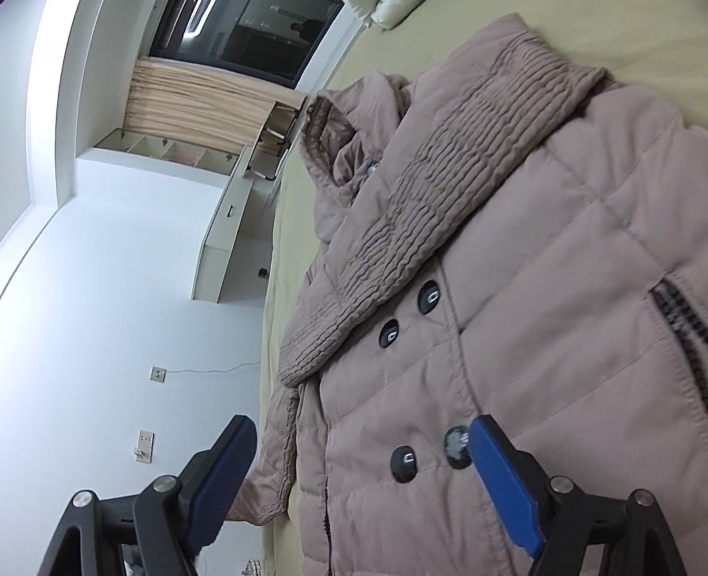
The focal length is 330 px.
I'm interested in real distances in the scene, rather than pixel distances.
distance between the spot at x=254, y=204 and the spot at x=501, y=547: 2.6 meters
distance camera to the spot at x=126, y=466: 1.2 meters
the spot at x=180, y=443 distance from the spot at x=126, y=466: 0.4 meters
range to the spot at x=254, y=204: 2.4 meters
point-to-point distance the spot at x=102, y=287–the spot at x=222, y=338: 0.9 meters
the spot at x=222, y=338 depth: 1.9 meters
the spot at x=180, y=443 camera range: 1.4 meters
